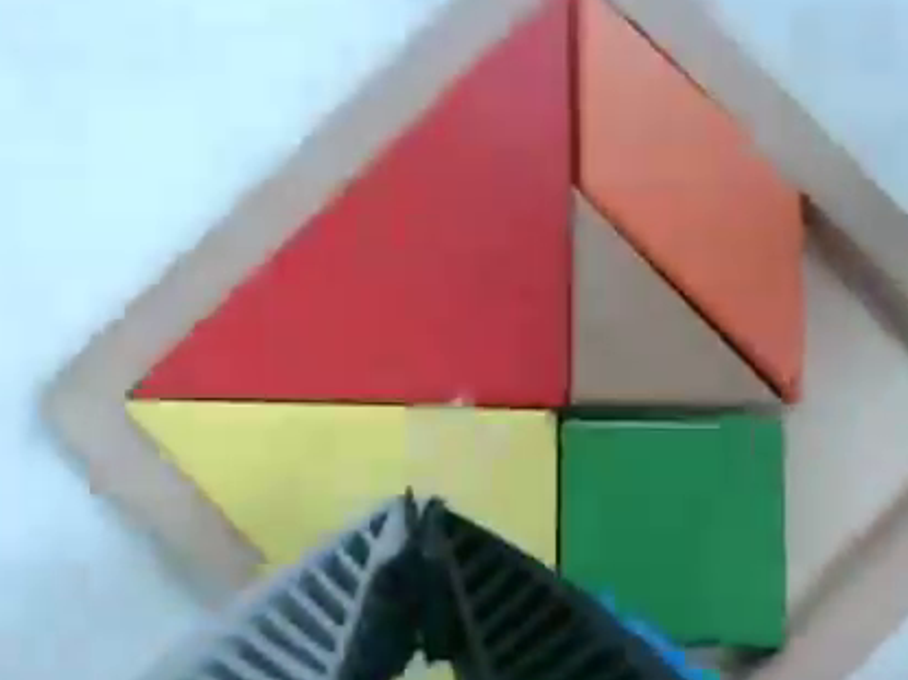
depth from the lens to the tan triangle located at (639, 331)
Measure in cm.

about 15.1 cm

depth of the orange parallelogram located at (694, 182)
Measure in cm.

about 15.1 cm

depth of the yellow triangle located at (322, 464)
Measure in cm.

about 15.0 cm

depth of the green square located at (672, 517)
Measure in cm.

about 14.9 cm

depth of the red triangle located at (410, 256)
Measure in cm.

about 15.1 cm

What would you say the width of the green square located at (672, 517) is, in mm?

about 34 mm

